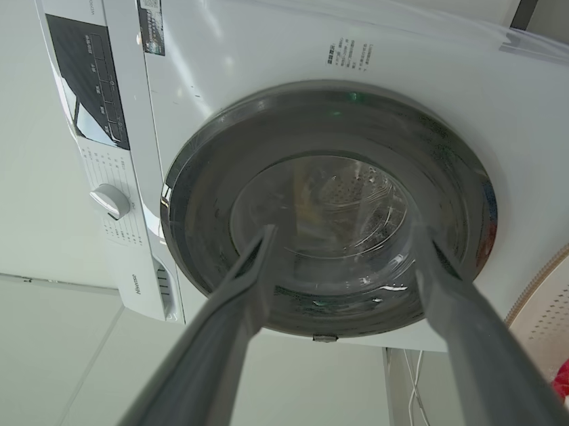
<question>Of the point at x=351, y=347 and the point at x=6, y=24, which sits deeper in the scene?</question>
<answer>The point at x=351, y=347</answer>
<question>Is it more than 140 cm from the camera to the point at x=326, y=247? True or false?</question>
<answer>False</answer>
<question>How far apart are the point at x=351, y=347 and the point at x=356, y=257 in real space, point to point?</question>
<answer>98.7 cm</answer>
<question>Checking: how far is the point at x=336, y=356 from my camera right now?</question>
<answer>141.7 cm</answer>
<question>More than 39 cm between the camera and the point at x=356, y=257? True or false?</question>
<answer>True</answer>
